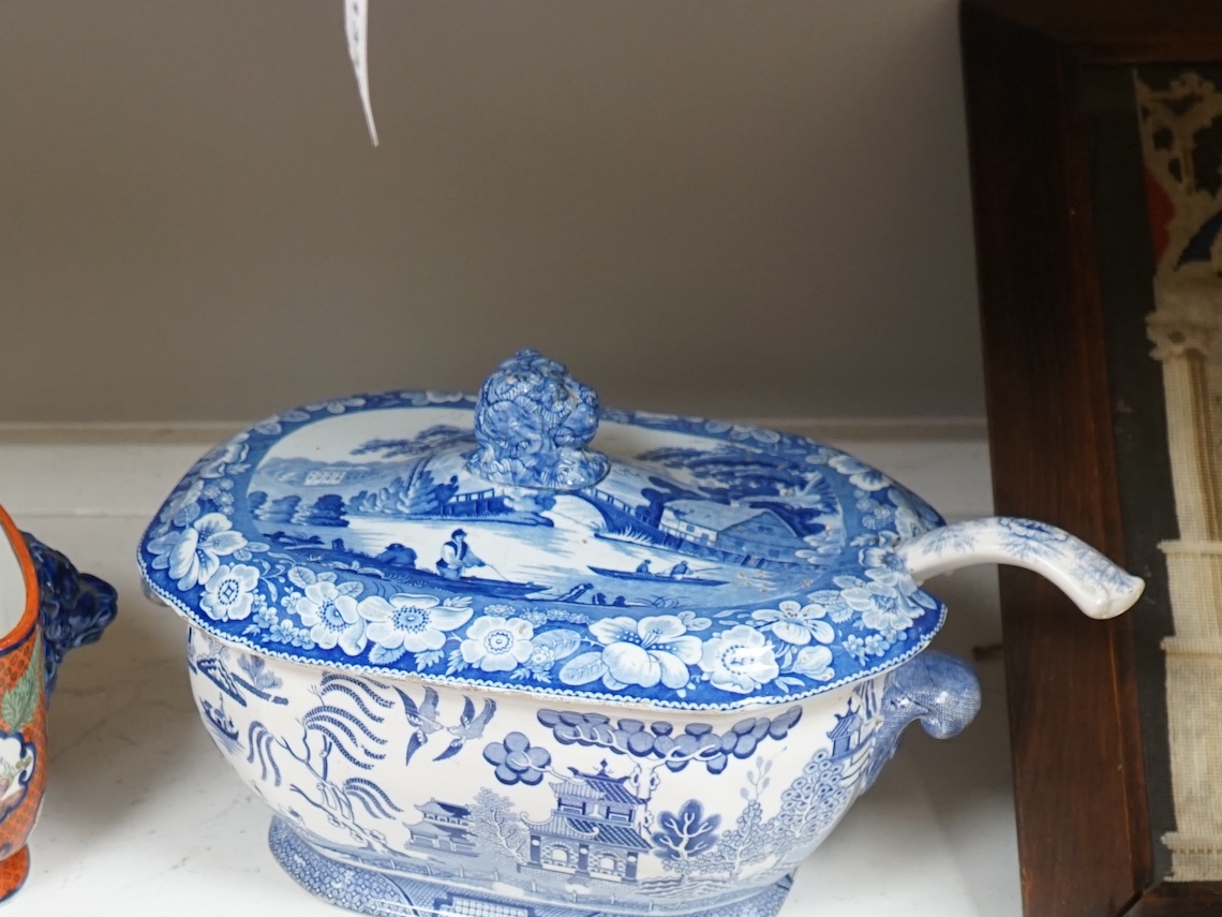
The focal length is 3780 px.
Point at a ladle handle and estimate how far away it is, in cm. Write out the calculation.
Position in the image: (1028, 551)
Endpoints: (909, 538), (1141, 583)
Size in pixels = √((1141 - 909)² + (583 - 538)²) = 236 px
True size ≈ 8.0 cm
Distance from the camera = focal length × true size / size in pixels = 3780 × 8.0 / 236 = 128.1 cm
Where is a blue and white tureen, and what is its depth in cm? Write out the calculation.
Position in the image: (568, 651)
Endpoints: (192, 641), (1118, 612)
Size in pixels = √((1118 - 192)² + (641 - 612)²) = 926 px
True size ≈ 32.2 cm
Distance from the camera = focal length × true size / size in pixels = 3780 × 32.2 / 926 = 131.4 cm
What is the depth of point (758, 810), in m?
1.312
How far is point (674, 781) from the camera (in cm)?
129.9
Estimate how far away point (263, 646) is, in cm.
130.3
